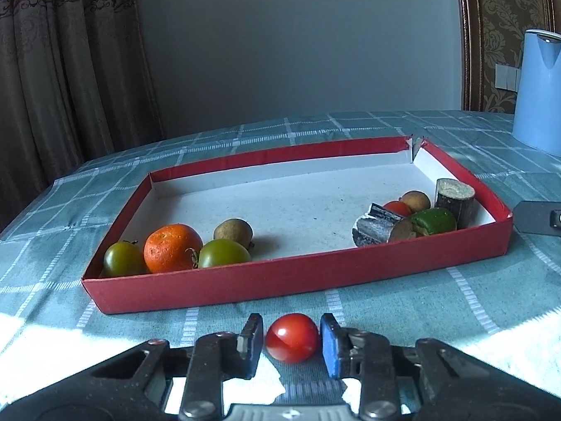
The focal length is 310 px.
Where should a robot be, left or right of the orange @ column 173, row 248, to push it away from the side edge of the picture it's nearest? -> left
In the camera view, does sliding the red tomato @ column 292, row 336 away from the orange @ column 173, row 248 mean moving it left or right? -> right
